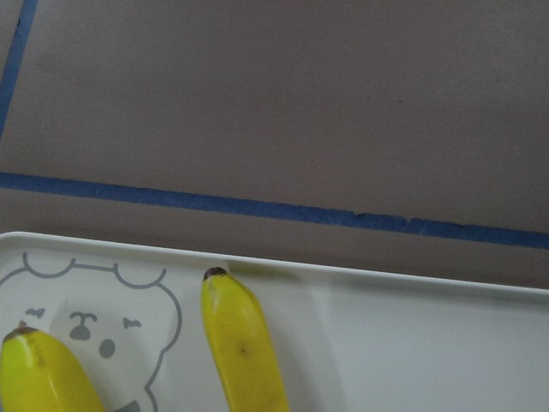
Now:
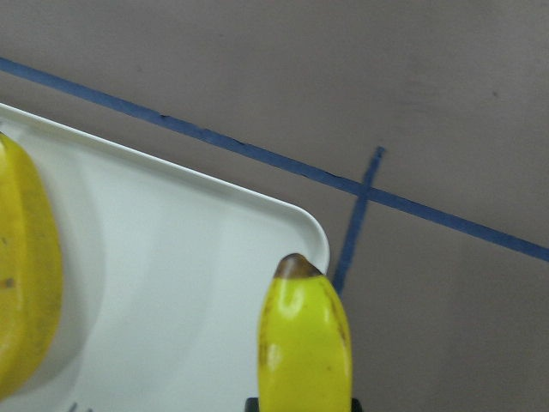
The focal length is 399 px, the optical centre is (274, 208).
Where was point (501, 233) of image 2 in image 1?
out of view
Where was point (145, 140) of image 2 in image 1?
[347, 249]
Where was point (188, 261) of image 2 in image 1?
[449, 392]
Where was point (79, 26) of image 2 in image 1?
[227, 129]
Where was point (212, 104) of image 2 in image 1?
[412, 186]
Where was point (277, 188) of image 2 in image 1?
[523, 271]
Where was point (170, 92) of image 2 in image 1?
[358, 184]
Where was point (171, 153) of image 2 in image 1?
[384, 258]
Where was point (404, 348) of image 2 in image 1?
out of view
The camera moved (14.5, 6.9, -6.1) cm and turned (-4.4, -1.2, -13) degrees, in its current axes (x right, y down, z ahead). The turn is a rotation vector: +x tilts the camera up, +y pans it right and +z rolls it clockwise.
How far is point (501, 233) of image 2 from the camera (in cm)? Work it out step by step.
In image 1: out of view, so can't triangulate
Estimated depth ~ 30.5 cm
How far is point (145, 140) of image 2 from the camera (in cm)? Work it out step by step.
In image 1: (347, 249)
Lens distortion: small
Corrected for the turn = (347, 249) rotated by (4.4, 1.2, 13) degrees = (347, 235)
Disparity in x = 347 - 145 = 202 px
Pixels from centre = 347 - 274 = 73 px
Depth = (focal length * move right - pixels from centre * move ahead) / disparity = (399 * 14.5 - 73 * (-6.1)) / 202 = (5785.5 - (-445.3)) / 202 = 6230.8 / 202 = 30.8 cm
